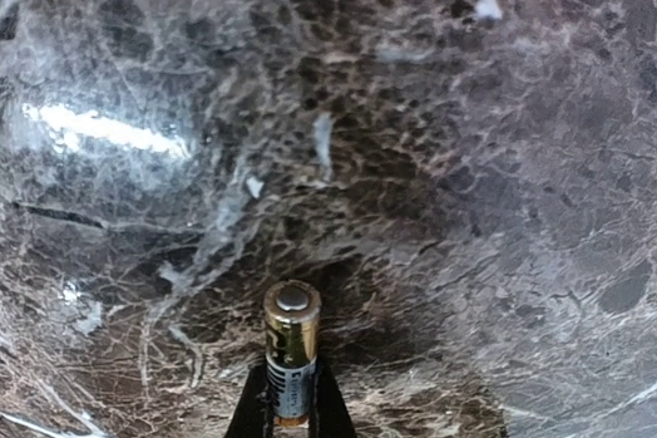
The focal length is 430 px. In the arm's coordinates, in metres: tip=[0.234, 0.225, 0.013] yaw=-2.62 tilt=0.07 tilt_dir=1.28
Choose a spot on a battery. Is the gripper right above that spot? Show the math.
Battery: pixel (292, 301)
Spot straight below the gripper: (289, 382)
Error right in the picture ≈ 0.001 m
Error up in the picture ≈ 0.032 m
Picture right, in the arm's axes = (cos(yaw), sin(yaw)) = (cos(-2.62), sin(-2.62)) = (-0.867, -0.498)
Picture up, in the arm's axes = (-sin(yaw), cos(yaw)) = (0.498, -0.867)
Move = error right × picture right + error up × picture up = 0.001 × (-0.867, -0.498) + 0.032 × (0.498, -0.867) = (0.015, -0.028) m
Target = tip + move = (0.234, 0.225) + (0.015, -0.028) = (0.249, 0.197) m
Distance to move = √(0.015² + (-0.028)²) = 0.032 m
Lined up (within 0.02 m)? 0.032 ≥ 0.02, so no
